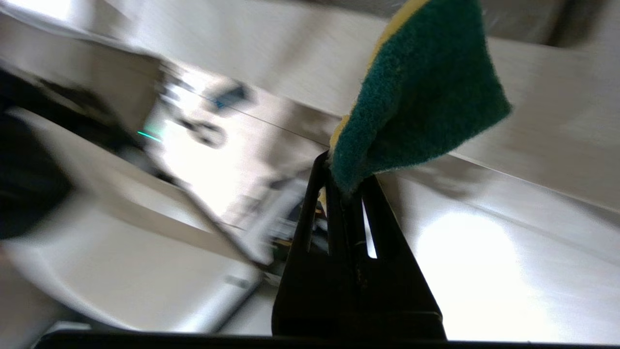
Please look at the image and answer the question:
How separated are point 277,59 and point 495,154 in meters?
0.252

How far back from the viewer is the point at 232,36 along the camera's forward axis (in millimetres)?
395

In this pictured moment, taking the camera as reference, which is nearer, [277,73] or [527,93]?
[527,93]

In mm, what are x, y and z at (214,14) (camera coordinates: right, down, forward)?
(-125, -208, 405)

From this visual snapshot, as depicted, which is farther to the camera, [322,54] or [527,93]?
[322,54]

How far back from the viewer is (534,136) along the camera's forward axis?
0.254m

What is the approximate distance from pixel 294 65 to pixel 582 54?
259 millimetres

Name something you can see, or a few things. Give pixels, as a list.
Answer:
- sponge (416, 91)

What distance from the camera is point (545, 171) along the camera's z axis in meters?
0.254

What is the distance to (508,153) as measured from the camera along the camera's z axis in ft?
0.860

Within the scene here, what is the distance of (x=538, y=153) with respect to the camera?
0.833ft

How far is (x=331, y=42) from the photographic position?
0.334 meters

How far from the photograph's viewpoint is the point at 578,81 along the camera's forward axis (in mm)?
236

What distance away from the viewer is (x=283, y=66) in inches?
14.39

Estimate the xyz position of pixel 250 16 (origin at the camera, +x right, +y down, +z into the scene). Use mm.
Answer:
(-74, -192, 381)

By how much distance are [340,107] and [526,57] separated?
0.169m

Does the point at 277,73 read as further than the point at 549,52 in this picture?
Yes

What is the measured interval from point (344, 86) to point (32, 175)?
0.273 metres
